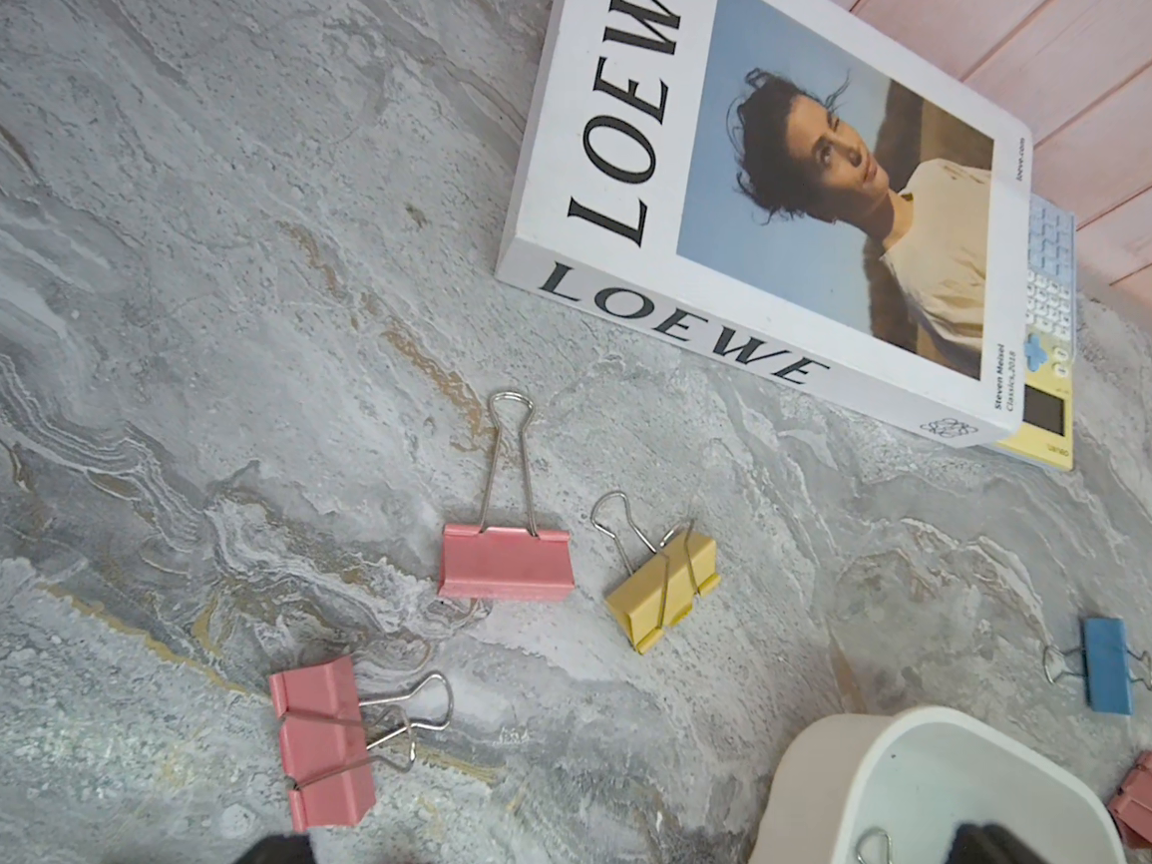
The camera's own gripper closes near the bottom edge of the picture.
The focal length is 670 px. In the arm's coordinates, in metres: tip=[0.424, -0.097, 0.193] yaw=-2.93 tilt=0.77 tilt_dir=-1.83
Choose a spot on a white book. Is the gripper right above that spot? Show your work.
White book: pixel (749, 174)
Spot straight below the gripper: (445, 706)
Error right in the image ≈ 0.113 m
Error up in the image ≈ 0.210 m
Image right, in the arm's axes = (cos(yaw), sin(yaw)) = (cos(-2.93), sin(-2.93)) = (-0.978, -0.210)
Image up, in the arm's axes = (-sin(yaw), cos(yaw)) = (0.210, -0.978)
Move = error right × image right + error up × image up = 0.113 × (-0.978, -0.210) + 0.210 × (0.210, -0.978) = (-0.066, -0.229) m
New position = tip + move = (0.424, -0.097) + (-0.066, -0.229) = (0.358, -0.326) m
Distance to move = √((-0.066)² + (-0.229)²) = 0.238 m
Lined up (within 0.02 m)? 0.238 ≥ 0.02, so no
